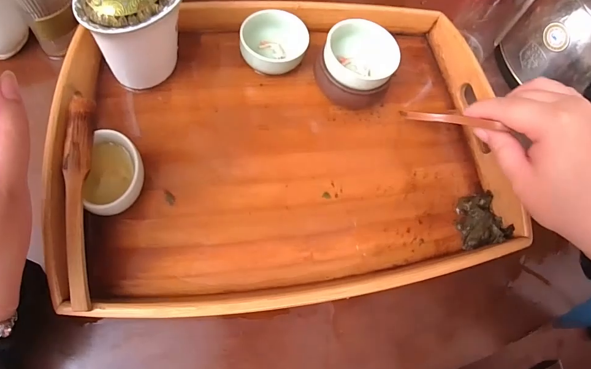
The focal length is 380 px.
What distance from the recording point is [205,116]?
287mm

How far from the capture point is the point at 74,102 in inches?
9.12

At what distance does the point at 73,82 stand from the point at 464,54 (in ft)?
1.13

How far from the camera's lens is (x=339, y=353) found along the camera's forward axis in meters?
0.25

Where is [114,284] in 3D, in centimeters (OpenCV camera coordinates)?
(-12.5, 7.2, 23.1)

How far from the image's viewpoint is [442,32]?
1.105ft

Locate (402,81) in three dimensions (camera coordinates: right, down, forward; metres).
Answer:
(0.099, -0.095, 0.332)

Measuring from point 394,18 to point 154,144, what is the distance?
252 mm

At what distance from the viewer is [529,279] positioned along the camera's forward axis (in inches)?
14.11

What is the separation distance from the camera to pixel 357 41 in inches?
11.11

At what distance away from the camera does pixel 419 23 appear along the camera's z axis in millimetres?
341

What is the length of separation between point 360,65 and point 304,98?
54mm

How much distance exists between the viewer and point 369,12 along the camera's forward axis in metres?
0.32

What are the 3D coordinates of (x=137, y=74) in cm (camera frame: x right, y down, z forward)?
(-12.4, -7.9, 26.3)

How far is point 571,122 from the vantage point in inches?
6.40

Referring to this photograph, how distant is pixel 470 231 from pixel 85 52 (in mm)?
346
